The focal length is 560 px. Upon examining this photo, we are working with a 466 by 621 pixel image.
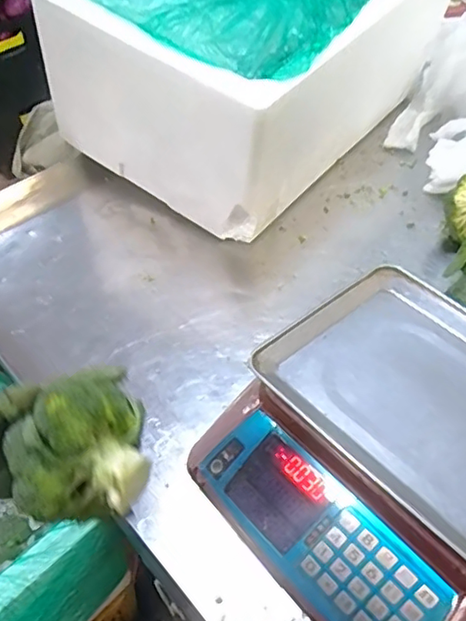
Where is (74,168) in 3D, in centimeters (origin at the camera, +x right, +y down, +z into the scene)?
(-28.0, -24.7, 98.7)

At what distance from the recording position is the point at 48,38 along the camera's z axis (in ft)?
2.708

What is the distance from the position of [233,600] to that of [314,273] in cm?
47.4

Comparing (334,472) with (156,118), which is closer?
(334,472)

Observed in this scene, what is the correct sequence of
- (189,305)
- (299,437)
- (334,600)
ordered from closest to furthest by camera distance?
(334,600)
(299,437)
(189,305)

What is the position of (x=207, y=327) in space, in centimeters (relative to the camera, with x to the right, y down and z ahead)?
(-3.7, 2.5, 77.5)

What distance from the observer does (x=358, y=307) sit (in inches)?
25.81

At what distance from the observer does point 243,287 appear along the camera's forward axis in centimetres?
83.5

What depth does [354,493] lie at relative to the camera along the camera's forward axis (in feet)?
1.776

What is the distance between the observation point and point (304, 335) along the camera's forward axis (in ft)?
2.058

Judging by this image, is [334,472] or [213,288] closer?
[334,472]

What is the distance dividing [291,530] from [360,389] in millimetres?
160

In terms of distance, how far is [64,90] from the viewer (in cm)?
89.2

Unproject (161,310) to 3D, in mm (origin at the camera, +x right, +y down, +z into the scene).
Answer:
(-103, 2, 794)

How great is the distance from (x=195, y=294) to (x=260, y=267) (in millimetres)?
114

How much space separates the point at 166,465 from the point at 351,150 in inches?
25.76

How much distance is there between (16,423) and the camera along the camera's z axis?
1.243 ft

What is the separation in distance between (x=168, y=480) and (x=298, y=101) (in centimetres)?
49.7

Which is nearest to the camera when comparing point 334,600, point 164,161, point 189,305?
point 334,600

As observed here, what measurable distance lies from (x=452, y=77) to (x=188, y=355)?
0.692 meters

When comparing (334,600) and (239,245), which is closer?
(334,600)

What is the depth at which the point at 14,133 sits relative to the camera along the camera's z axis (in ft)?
7.018

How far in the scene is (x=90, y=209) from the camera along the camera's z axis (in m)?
0.933
